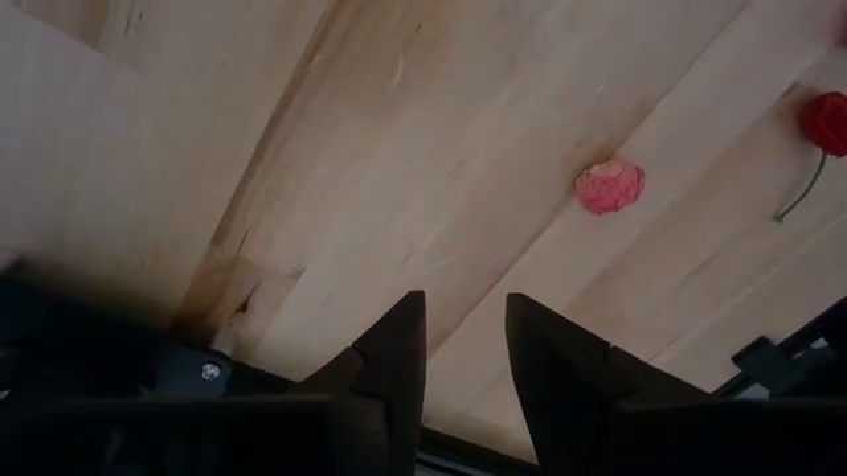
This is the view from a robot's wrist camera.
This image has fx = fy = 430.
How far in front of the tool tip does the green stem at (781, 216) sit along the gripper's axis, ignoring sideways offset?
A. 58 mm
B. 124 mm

B.

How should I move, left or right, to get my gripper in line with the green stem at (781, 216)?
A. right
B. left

A.

